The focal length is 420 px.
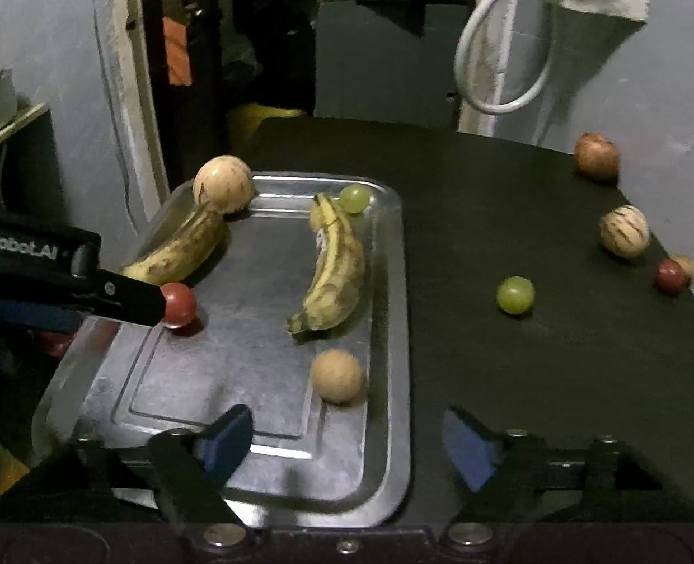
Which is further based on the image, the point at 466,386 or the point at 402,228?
the point at 402,228

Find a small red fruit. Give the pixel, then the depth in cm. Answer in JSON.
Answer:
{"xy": [671, 276], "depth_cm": 29.7}

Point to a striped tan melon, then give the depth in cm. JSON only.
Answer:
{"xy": [223, 185], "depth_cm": 32.8}

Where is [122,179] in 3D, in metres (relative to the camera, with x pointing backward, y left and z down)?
(-0.885, 0.537, -0.256)

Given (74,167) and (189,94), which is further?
(189,94)

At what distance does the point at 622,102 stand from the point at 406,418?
53.4 centimetres

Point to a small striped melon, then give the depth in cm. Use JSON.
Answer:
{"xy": [624, 231], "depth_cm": 31.6}

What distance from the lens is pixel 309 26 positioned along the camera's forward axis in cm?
154.1

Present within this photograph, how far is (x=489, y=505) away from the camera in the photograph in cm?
6.2

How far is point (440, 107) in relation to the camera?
3.725 feet

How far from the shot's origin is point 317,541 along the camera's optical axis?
52mm

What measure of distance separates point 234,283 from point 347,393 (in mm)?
128

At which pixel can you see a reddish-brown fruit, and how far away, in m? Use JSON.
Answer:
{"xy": [596, 156], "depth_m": 0.442}

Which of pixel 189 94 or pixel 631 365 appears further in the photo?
pixel 189 94

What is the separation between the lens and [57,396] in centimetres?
19.4

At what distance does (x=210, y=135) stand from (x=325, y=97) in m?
0.615

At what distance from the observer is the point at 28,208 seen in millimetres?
908

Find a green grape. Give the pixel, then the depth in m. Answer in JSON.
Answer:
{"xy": [515, 294], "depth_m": 0.269}

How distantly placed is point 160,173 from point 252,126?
0.821 m

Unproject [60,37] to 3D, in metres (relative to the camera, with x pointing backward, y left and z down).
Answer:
(-0.637, 0.621, -0.553)

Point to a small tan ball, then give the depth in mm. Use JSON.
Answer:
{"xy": [337, 376], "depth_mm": 209}

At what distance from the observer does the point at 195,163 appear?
1.624 m

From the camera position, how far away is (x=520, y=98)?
0.649 metres
